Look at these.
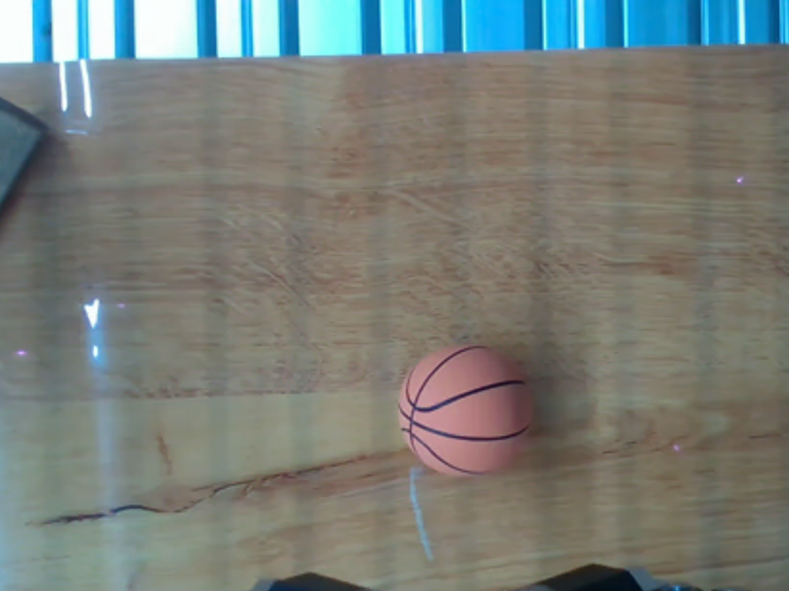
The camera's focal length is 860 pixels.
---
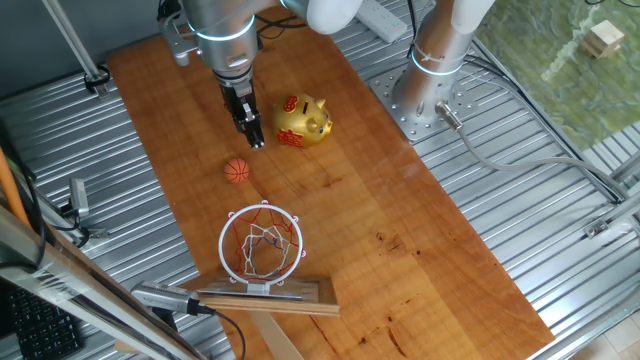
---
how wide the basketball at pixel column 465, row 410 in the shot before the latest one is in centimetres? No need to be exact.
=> It measures about 6 centimetres.
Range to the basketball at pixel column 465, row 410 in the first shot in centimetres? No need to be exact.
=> 37 centimetres from the camera.
